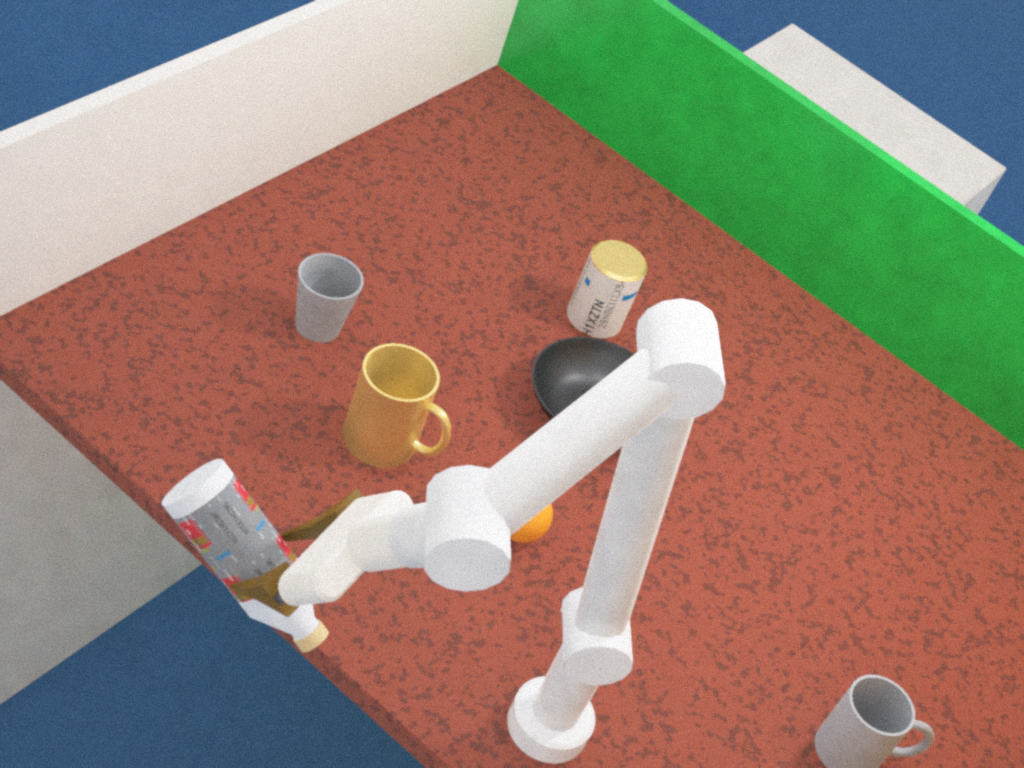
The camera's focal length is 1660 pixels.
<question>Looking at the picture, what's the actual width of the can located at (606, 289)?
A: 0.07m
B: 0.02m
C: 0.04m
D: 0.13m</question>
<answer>A</answer>
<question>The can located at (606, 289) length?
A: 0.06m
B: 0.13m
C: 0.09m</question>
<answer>B</answer>
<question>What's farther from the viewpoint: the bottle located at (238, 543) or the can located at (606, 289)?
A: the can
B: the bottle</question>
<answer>A</answer>
